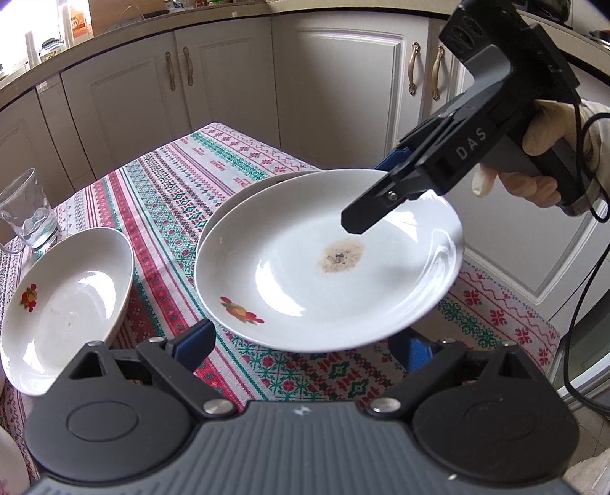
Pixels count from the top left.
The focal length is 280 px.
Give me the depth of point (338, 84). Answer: Roughly 76.0cm.
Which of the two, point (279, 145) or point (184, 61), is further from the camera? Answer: Point (279, 145) is the more distant one.
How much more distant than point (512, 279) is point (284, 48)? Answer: It's 18.2cm farther away.
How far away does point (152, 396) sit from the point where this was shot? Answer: Roughly 5.8cm.
